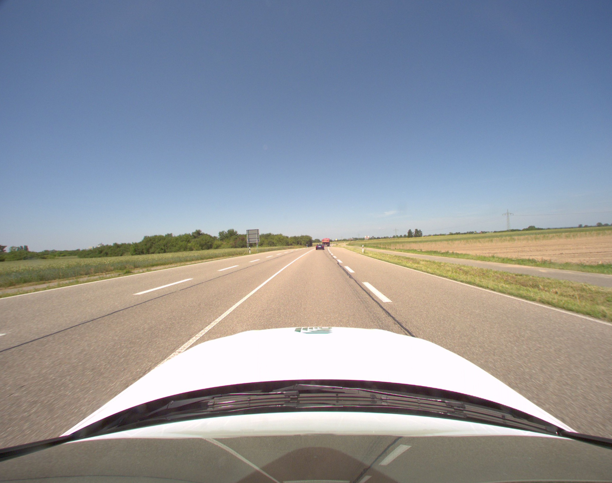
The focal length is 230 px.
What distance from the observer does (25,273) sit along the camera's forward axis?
15939 mm

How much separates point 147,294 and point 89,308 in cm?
158

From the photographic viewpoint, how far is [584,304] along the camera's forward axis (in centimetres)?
530

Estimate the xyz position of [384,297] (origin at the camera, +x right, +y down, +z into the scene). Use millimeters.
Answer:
(2029, 1562, 6262)

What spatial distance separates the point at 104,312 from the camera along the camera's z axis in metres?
5.25

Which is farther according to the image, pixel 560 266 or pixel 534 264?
pixel 534 264

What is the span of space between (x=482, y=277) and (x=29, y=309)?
15.3m

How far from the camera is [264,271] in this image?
41.4 feet

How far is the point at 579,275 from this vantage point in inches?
360

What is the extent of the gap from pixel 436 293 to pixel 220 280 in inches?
317

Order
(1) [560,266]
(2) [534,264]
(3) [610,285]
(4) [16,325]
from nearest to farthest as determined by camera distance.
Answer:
(4) [16,325] → (3) [610,285] → (1) [560,266] → (2) [534,264]

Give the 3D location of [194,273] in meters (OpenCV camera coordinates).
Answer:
(-6.06, 1.75, 12.02)

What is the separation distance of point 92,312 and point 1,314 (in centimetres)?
207

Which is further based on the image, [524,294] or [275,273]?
[275,273]

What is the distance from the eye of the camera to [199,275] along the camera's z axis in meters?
11.3

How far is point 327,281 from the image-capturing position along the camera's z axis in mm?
8739

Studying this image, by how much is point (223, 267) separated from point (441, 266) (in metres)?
13.8

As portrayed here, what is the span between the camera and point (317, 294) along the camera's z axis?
22.2 feet

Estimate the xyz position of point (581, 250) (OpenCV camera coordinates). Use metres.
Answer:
(27.22, 1.00, 22.97)

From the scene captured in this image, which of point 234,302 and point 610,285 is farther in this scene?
point 610,285

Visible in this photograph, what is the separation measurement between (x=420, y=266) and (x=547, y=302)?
28.1 feet

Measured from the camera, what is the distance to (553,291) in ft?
24.0

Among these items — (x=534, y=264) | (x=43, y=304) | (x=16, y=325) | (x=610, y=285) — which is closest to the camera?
(x=16, y=325)
